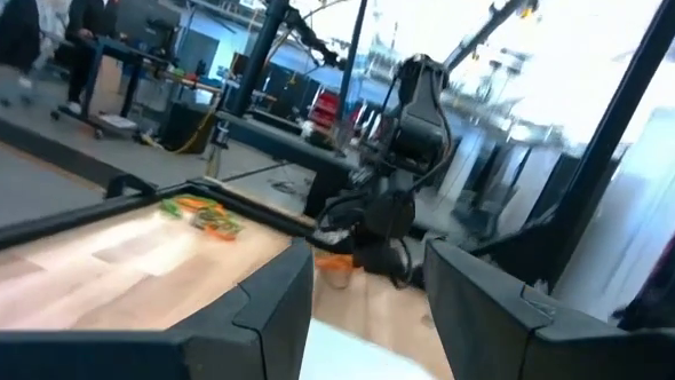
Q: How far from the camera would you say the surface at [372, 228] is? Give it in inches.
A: About 19.2 in.
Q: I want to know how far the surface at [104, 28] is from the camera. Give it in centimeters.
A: About 342.3 cm.
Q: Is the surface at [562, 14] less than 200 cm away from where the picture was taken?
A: No.
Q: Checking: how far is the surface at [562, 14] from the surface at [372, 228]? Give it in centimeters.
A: About 491.0 cm.
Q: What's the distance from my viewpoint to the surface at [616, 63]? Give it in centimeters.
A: About 398.0 cm.
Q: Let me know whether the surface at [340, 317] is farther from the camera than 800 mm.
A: No.
